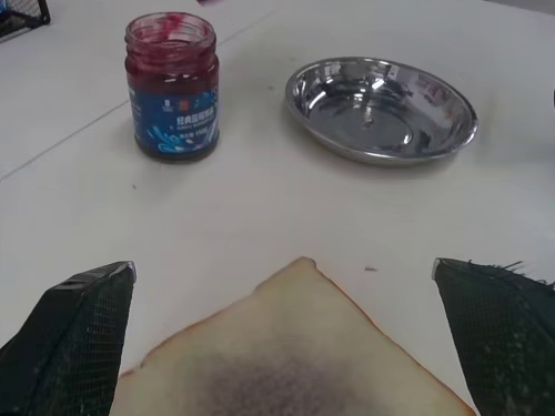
What is the position of the jar expressed in the camera frame? Axes: x right, y down, z forward. Answer in centimetres.
(-4.3, -9.8, 24.3)
If the camera's axes are x right, y down, z forward, what are the coordinates of the bread relative to the camera, in centimetres?
(1.4, 6.4, 17.5)
